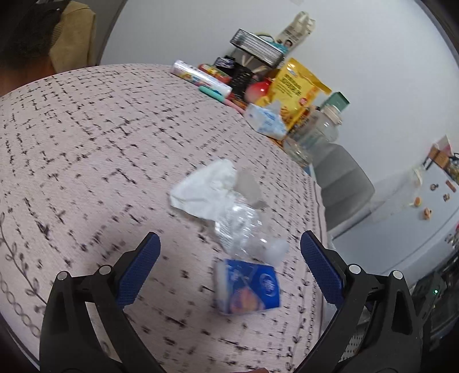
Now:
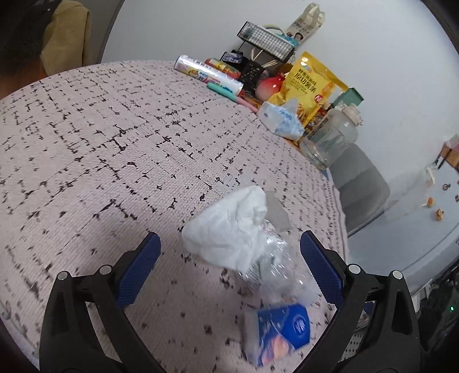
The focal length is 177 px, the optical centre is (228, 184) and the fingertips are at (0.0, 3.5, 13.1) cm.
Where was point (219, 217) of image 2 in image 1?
[198, 181]
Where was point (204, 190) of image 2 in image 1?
[190, 168]
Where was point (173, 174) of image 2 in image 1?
[166, 155]
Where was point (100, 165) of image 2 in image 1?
[109, 144]
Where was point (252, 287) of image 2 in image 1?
[223, 242]
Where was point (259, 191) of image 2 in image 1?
[230, 163]
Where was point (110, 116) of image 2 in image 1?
[116, 109]
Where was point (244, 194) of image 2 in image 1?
[217, 165]
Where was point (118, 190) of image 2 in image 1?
[123, 162]
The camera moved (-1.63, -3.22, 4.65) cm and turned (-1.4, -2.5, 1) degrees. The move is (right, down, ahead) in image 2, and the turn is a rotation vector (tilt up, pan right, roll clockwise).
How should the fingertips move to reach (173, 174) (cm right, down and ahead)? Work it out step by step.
Same point in image 1: (166, 155)
Lens distortion: small
Without the rotation = (166, 155) rotated by (1.4, 2.5, -1) degrees = (174, 152)
Disparity in y = 152 − 174 = -22 px
Pixels from centre = 152 − 184 = -32 px
Depth = (focal length × move down − pixels from centre × move ahead) / disparity = (177 × (-3.22) − (-32) × 4.65) / (-22) = (-569.94 − (-148.8)) / (-22) = -421.14 / (-22) = 19.1 cm
Right of the camera ≈ -6.1 cm
Down from the camera ≈ -1.1 cm
From the fingertips = (right, down, depth) − fingertips = (-6.1, -1.1, 19.1) − (0.0, 3.5, 13.1) = (-6.1, -4.6, 6.0) cm
Between the fingers? no
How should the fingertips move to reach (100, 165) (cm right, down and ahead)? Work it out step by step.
Same point in image 1: (109, 144)
Lens distortion: too large to triangulate
Estimated depth ≈ 13.7 cm
Right of the camera ≈ -12.4 cm
Down from the camera ≈ -1.8 cm
From the fingertips = (right, down, depth) − fingertips = (-12.4, -1.8, 13.7) − (0.0, 3.5, 13.1) = (-12.4, -5.3, 0.6) cm
Between the fingers? no
